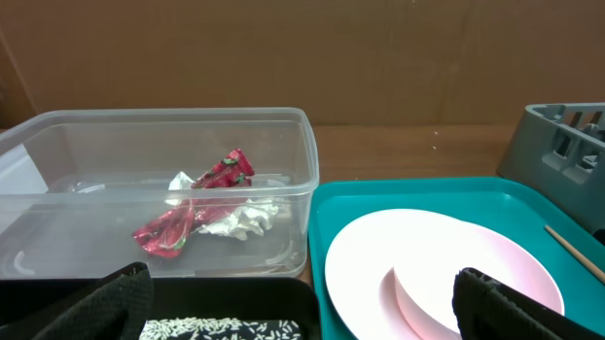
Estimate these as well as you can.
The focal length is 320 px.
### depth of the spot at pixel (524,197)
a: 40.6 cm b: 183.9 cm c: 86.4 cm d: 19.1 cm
a: 40.6 cm

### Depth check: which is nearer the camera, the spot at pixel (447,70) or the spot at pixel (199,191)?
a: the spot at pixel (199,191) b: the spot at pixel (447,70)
a: the spot at pixel (199,191)

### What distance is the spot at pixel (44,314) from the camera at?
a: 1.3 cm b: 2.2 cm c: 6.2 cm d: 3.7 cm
c: 6.2 cm

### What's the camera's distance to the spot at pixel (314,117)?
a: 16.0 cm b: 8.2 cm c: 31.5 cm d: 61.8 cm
d: 61.8 cm

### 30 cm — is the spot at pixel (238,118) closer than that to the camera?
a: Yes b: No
b: No

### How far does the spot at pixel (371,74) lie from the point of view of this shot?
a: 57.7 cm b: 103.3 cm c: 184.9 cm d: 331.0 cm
a: 57.7 cm

